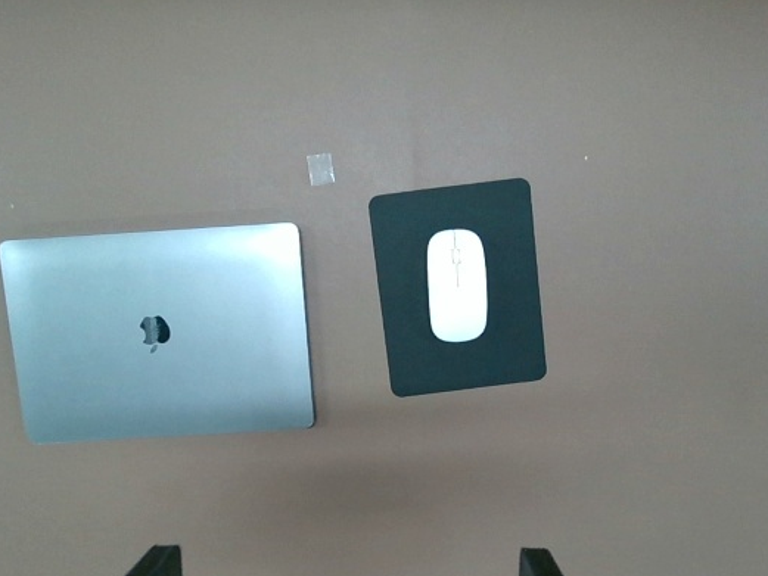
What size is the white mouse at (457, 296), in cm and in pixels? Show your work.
Actual size ≈ 11.3 cm
Edges: (454, 230), (460, 341)
Apparent size = √((460 - 454)² + (341 - 230)²) = 111 px
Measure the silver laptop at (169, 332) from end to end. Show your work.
Actual size ≈ 30.6 cm
Edges: (12, 343), (306, 324)
Apparent size = √((306 - 12)² + (343 - 324)²) = 295 px
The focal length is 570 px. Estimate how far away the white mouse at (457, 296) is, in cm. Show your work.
Depth = focal length × actual size / apparent size = 570 × 11.3 / 111 = 58.0 cm
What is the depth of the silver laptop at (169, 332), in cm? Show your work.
Depth = focal length × actual size / apparent size = 570 × 30.6 / 295 = 59.1 cm
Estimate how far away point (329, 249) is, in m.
0.58
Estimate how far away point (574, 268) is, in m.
0.59
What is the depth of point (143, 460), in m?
0.61
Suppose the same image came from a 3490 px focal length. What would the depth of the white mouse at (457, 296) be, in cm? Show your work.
Depth = focal length × actual size / apparent size = 3490 × 11.3 / 111 = 355.3 cm
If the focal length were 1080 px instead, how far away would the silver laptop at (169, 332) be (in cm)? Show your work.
Depth = focal length × actual size / apparent size = 1080 × 30.6 / 295 = 112.0 cm
